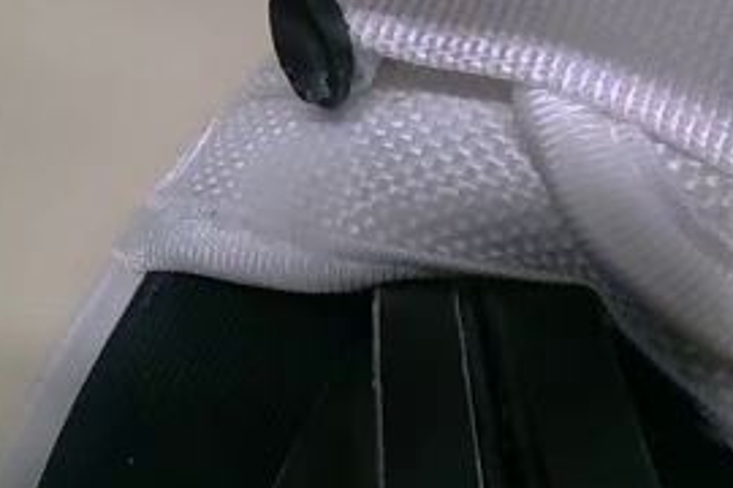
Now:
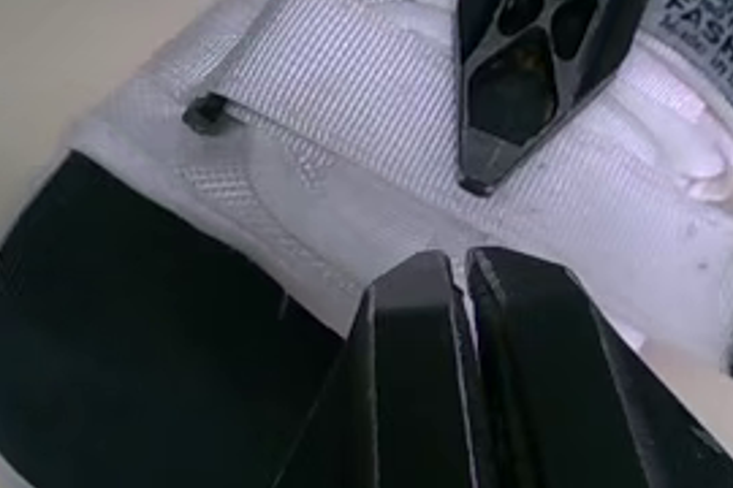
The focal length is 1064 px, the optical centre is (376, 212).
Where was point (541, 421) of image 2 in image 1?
on the gripper
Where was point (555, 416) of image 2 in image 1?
on the gripper
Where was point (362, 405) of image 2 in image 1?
on the gripper
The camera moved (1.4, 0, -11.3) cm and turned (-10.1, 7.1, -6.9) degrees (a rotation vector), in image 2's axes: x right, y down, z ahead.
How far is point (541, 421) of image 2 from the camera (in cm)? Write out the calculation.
Match in image 1: it moves with the camera, so can't triangulate
Depth ≈ 6.8 cm
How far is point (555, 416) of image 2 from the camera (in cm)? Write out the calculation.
Match in image 1: it moves with the camera, so can't triangulate
Depth ≈ 6.9 cm
